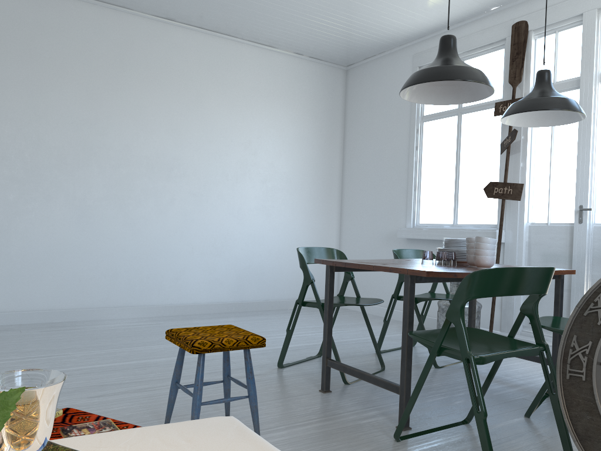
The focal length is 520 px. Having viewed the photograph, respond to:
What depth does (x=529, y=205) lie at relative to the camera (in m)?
5.44

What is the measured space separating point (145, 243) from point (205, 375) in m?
2.86

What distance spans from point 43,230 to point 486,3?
17.9 feet

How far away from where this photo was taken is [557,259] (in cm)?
515

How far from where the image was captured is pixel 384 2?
571 centimetres

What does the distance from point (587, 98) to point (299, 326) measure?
12.5 feet

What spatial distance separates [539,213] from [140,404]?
4238mm

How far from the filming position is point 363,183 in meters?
7.58

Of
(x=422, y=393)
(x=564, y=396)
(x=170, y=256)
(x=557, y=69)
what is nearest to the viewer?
(x=564, y=396)

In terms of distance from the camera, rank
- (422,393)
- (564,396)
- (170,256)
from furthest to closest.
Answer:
1. (170,256)
2. (422,393)
3. (564,396)

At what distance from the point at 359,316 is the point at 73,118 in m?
4.33

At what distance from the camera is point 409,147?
22.4 ft

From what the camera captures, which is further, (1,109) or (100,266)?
(100,266)

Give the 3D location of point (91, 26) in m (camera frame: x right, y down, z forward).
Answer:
(-2.39, -2.38, 5.96)

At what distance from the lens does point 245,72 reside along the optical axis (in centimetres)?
705

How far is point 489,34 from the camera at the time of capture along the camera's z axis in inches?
230

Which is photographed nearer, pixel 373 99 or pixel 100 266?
pixel 100 266

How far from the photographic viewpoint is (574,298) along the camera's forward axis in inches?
194

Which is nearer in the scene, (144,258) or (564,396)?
(564,396)

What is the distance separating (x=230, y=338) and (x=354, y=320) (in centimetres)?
422

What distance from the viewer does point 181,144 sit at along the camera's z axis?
6.59 metres

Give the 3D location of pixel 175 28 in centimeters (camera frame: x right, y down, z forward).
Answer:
(-156, -258, 650)

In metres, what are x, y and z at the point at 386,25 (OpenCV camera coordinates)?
(1.05, -2.55, 6.35)
